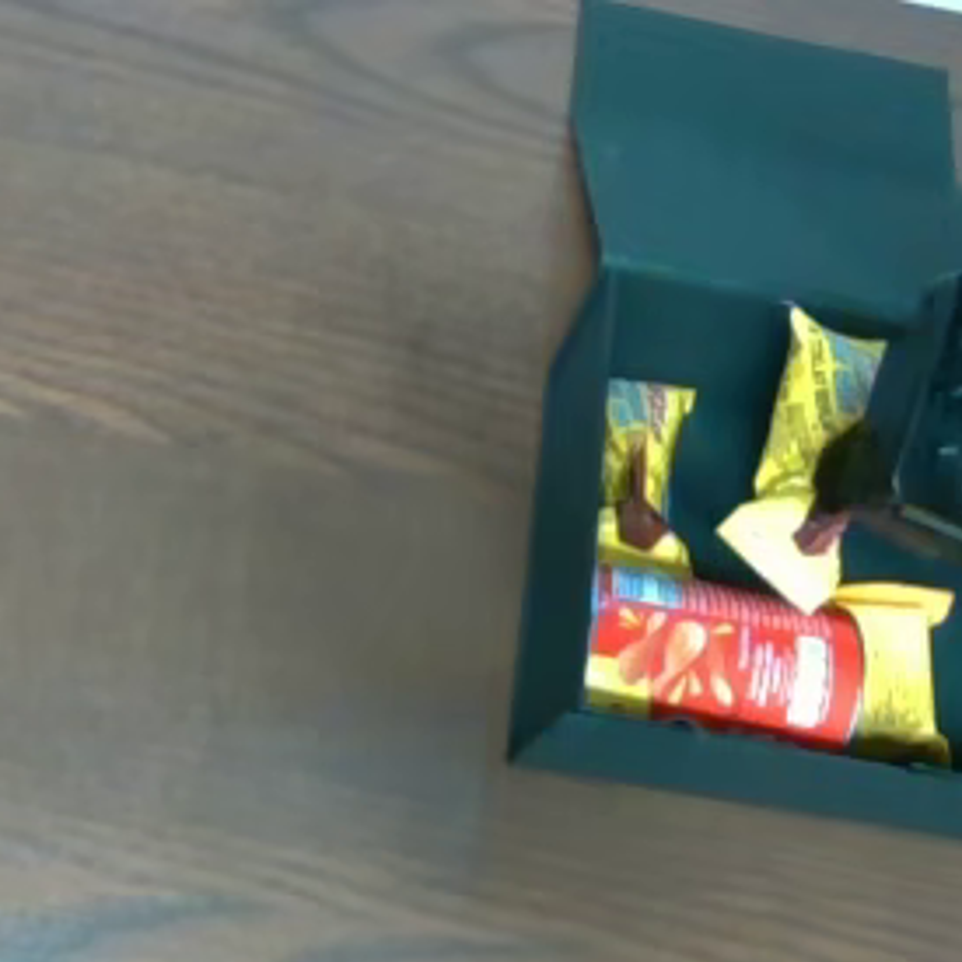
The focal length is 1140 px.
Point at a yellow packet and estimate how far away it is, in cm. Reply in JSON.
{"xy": [827, 362], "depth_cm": 40.2}
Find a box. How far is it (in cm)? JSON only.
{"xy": [764, 145], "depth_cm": 56.2}
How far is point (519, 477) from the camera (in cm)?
48.6
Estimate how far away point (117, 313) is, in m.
0.50
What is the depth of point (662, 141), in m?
0.55
